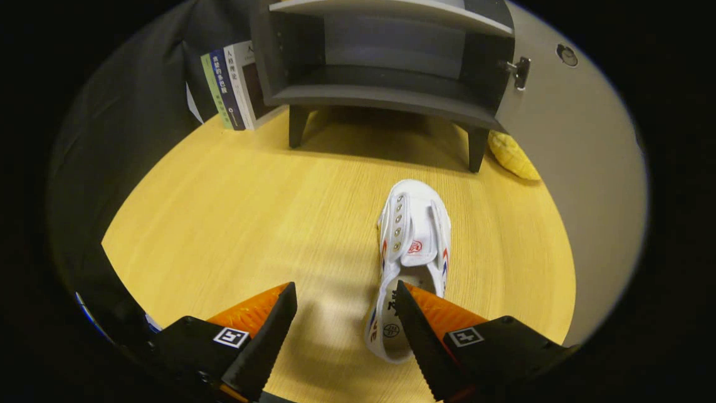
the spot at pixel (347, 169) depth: 290 millimetres
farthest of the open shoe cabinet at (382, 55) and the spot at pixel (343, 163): the open shoe cabinet at (382, 55)
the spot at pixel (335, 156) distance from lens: 308 millimetres
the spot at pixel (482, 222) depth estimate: 231 millimetres
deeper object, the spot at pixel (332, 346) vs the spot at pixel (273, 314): the spot at pixel (332, 346)
